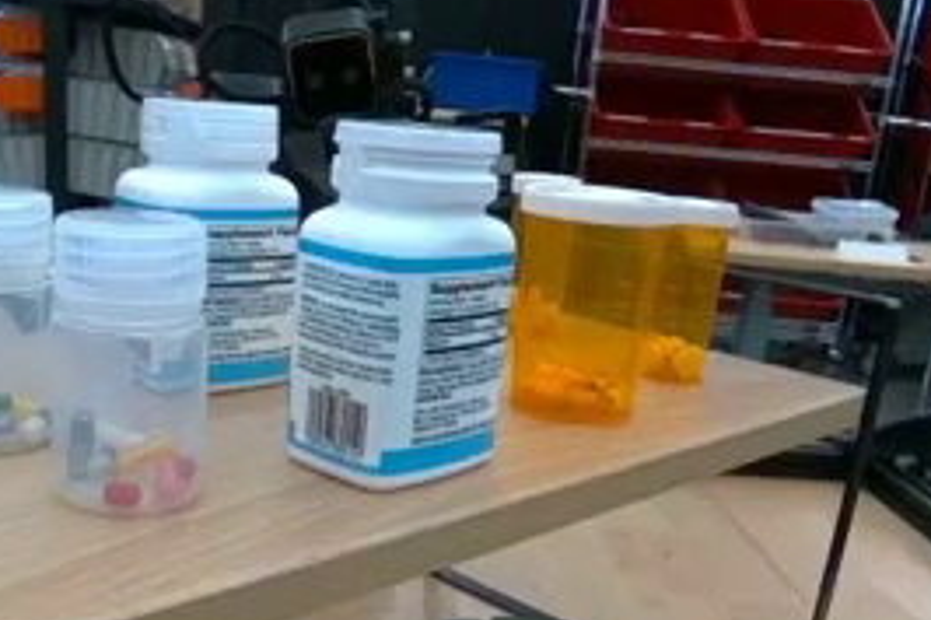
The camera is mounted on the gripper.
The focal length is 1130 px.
Can you tell how far the bottle @ column 404, row 253 is from the camera? 24.8 cm.
Could you tell me whether the bottle @ column 404, row 253 would fit into a gap 8 cm wide? Yes.
What's the span of the bottle @ column 404, row 253 along its longest direction? 8.1 cm.
